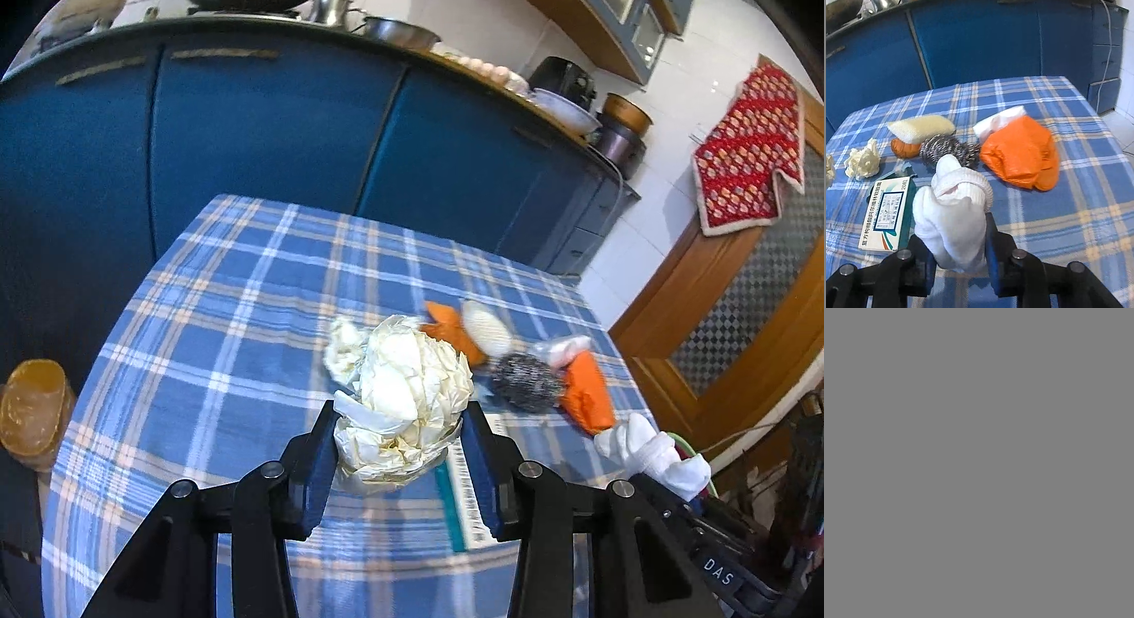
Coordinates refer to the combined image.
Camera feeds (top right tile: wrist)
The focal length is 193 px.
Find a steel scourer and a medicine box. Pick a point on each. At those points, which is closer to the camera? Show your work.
Steel scourer: pixel (949, 148), depth ≈ 20.9 cm
Medicine box: pixel (887, 215), depth ≈ 18.5 cm
Comparison: 18.5 < 20.9
Closer to the camera: medicine box
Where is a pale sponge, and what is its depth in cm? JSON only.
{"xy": [921, 127], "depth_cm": 23.6}
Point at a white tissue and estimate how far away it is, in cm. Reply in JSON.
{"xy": [1000, 121], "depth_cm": 23.3}
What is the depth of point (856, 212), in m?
0.223
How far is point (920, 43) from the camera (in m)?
0.494
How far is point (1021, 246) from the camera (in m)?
0.152
